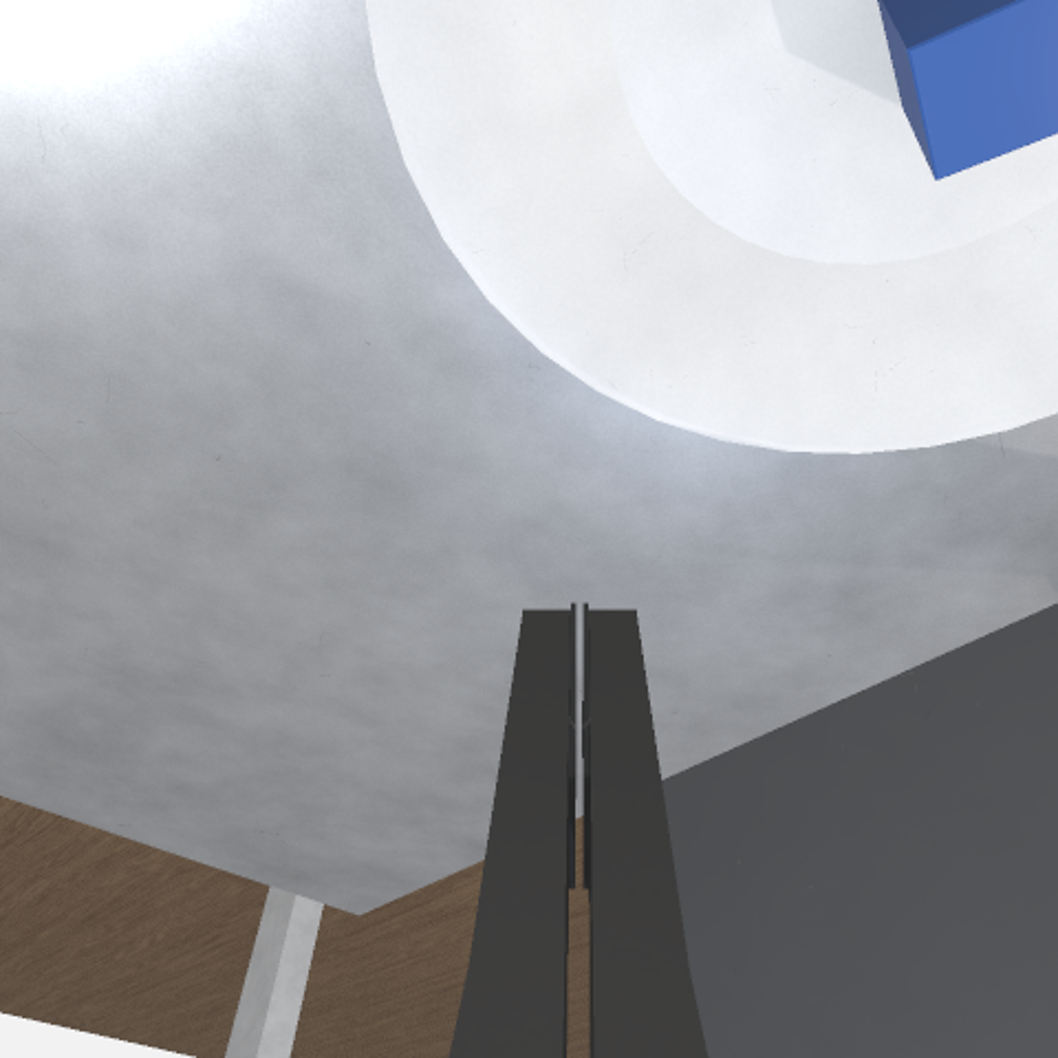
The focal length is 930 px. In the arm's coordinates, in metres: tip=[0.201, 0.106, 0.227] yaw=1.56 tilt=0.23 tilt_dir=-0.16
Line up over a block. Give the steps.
Block: at (1017, 69)
Going straight down, the gripper lands at: (604, 109)
Gap right in the picture ~ 0.076 m
Gap up in the picture ~ 0.023 m
Picture right, in the arm's axes = (cos(yaw), sin(yaw)) = (cos(1.56), sin(1.56)) = (0.011, 1.000)
Picture up, in the arm's axes = (-sin(yaw), cos(yaw)) = (-1.000, 0.011)
Move = gap right * picture right + gap up * picture up = 0.076 * (0.011, 1.000) + 0.023 * (-1.000, 0.011) = (-0.022, 0.076) m
Goal = tip + move = (0.201, 0.106) + (-0.022, 0.076) = (0.179, 0.182) m
Length of the move = sqrt((-0.022)**2 + 0.076**2) = 0.079 m
Lined up already (within 0.02 m)? 0.079 >= 0.02, so no
